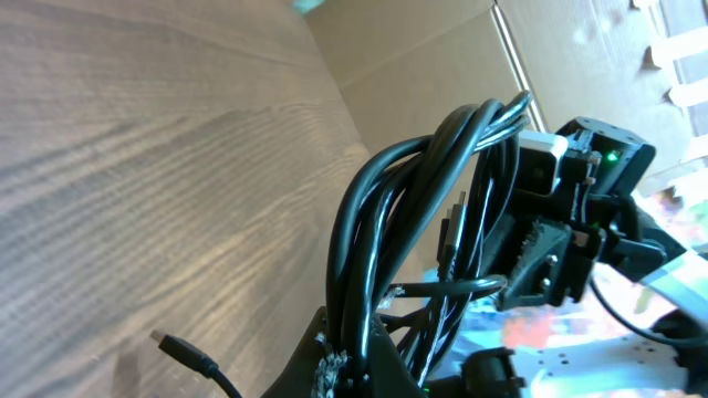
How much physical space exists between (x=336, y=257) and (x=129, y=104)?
0.28 m

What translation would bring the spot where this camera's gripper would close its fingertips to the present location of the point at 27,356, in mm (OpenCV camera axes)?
(-154, 40, 73)

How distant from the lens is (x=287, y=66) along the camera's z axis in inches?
26.39

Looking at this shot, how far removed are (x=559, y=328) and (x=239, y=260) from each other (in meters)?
1.11

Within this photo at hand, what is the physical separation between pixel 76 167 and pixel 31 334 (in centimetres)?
10.3

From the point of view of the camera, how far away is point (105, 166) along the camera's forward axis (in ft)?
0.80

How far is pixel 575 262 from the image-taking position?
28.4 centimetres

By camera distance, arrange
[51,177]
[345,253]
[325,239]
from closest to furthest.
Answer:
[345,253], [51,177], [325,239]

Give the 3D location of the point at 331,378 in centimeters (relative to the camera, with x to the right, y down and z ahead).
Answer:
(-0.4, 3.1, 6.2)

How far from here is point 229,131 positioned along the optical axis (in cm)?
40.5

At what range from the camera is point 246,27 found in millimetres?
570

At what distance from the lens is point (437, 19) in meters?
0.90

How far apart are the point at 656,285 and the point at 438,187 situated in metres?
0.43

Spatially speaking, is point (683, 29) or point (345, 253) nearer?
point (345, 253)

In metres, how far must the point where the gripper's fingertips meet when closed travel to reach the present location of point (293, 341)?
0.29

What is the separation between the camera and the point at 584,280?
28.2 cm

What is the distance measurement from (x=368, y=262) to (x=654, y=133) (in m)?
1.12

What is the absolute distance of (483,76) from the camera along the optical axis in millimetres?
915

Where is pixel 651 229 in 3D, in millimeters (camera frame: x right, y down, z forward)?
(280, 28, 336)

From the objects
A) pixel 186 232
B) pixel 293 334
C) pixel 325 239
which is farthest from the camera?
pixel 325 239

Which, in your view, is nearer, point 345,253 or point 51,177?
point 345,253

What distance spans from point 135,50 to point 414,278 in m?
0.80

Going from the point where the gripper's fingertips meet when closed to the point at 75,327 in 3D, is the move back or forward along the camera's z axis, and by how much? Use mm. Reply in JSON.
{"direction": "forward", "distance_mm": 95}

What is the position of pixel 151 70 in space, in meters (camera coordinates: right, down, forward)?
(-0.186, -0.118, 0.325)

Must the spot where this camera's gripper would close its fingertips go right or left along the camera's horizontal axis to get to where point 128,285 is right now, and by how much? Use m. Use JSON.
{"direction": "left", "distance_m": 0.143}

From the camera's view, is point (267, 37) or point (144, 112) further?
point (267, 37)

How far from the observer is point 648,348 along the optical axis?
1.504ft
